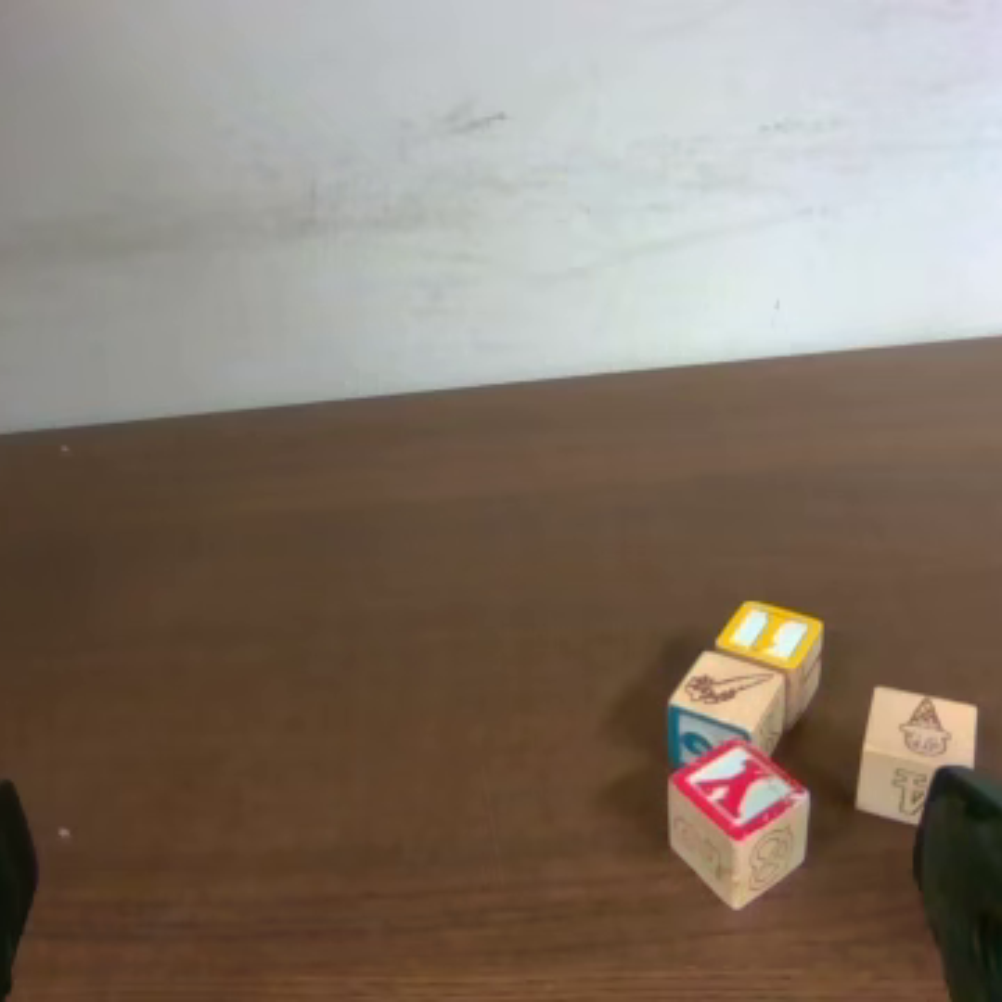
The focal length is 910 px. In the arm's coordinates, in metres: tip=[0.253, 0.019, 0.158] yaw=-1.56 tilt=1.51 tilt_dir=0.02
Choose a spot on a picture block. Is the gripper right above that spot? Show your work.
Picture block: pixel (722, 694)
Where the gripper would land: below the image
Error right in the image ≈ 0.064 m
Error up in the image ≈ 0.163 m
Image right, in the arm's axes = (cos(yaw), sin(yaw)) = (cos(-1.56), sin(-1.56)) = (0.011, -1.000)
Image up, in the arm's axes = (-sin(yaw), cos(yaw)) = (1.000, 0.011)
Move = error right · image right + error up · image up = 0.064 · (0.011, -1.000) + 0.163 · (1.000, 0.011) = (0.164, -0.062) m
Goal = tip + move = (0.253, 0.019) + (0.164, -0.062) = (0.417, -0.043) m
Length of the move = √(0.164² + (-0.062)²) = 0.175 m
Lined up (within 0.02 m)? 0.175 ≥ 0.02, so no
